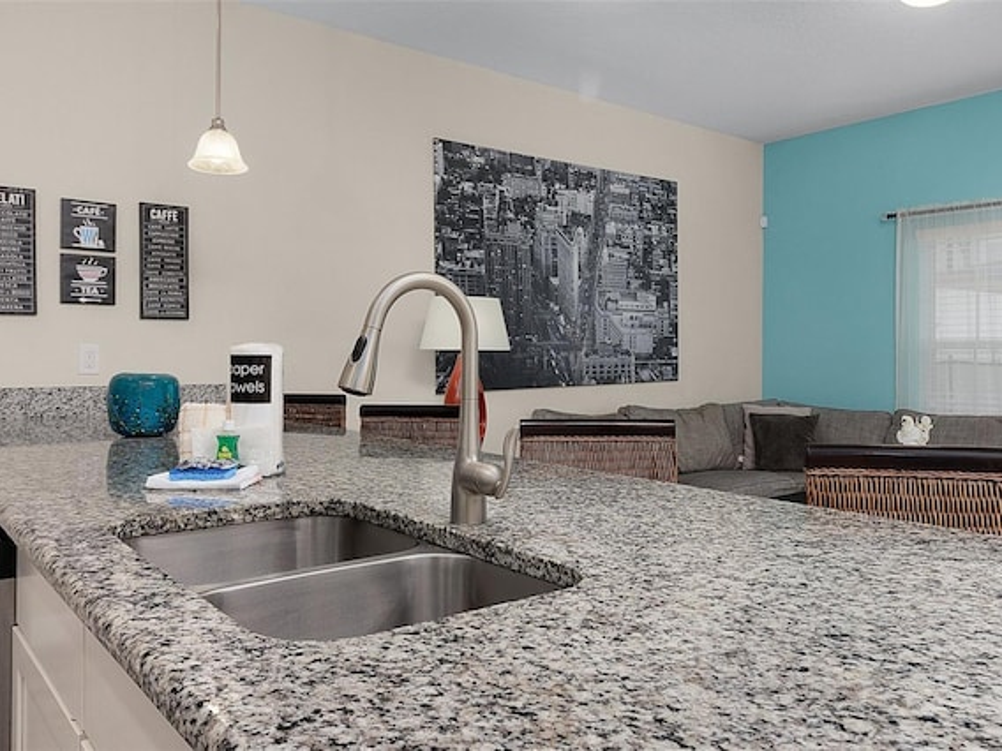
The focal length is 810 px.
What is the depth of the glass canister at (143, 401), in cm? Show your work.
Edge pixels: (106, 405), (180, 405)
Real span ~ 19.8 cm
Span in pixels = 180 - 106 = 74 px
Distance from the camera = focal length * real span / span in pixels = 810 * 19.8 / 74 = 216.7 cm
